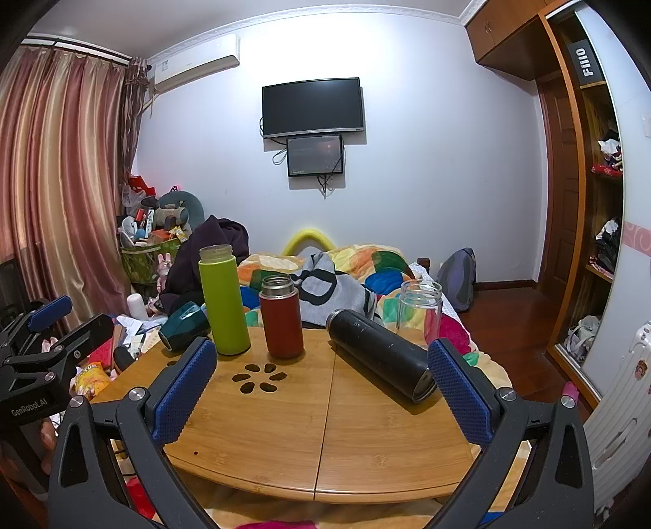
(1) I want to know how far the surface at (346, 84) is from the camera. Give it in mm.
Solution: 1435mm
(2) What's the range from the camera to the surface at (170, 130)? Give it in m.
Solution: 1.686m
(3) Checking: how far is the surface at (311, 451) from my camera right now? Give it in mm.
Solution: 208mm
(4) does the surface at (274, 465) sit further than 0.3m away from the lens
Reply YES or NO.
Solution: NO
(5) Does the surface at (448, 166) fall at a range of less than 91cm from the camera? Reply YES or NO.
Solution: NO
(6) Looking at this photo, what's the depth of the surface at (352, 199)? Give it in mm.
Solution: 1775mm
